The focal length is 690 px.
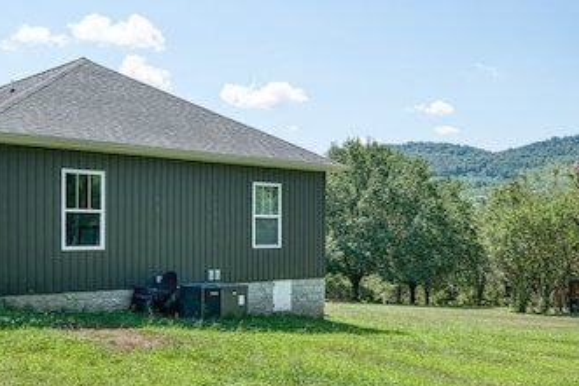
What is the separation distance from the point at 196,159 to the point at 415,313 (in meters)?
10.2

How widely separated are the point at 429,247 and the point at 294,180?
20245 mm

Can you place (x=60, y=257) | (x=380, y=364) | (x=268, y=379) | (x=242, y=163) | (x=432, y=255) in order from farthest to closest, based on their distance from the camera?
(x=432, y=255), (x=242, y=163), (x=60, y=257), (x=380, y=364), (x=268, y=379)

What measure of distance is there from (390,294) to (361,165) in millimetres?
7350

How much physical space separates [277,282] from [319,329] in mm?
2480

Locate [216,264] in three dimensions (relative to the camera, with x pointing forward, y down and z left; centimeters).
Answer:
(1312, 139, 142)

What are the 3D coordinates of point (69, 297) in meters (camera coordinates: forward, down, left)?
(11.26, 1.76, 3.68)

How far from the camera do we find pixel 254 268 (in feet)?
45.1

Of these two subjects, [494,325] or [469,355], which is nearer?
[469,355]

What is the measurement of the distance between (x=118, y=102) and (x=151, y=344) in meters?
6.94

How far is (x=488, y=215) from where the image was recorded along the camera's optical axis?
30.1 metres

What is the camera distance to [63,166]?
11.3m

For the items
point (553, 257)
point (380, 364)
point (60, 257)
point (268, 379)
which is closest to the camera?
point (268, 379)

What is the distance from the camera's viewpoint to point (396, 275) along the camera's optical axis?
33.7 m

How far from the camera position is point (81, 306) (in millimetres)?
11349

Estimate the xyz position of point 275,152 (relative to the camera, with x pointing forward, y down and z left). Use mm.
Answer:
(14037, -803, 290)

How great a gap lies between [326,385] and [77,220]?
6.56 meters

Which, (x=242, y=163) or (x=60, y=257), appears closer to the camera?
(x=60, y=257)

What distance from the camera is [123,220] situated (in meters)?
11.9

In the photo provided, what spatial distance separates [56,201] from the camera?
11187 millimetres

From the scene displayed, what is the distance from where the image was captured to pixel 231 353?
25.5 ft

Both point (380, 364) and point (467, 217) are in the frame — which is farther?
point (467, 217)

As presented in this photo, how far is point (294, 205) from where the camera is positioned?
14444 millimetres
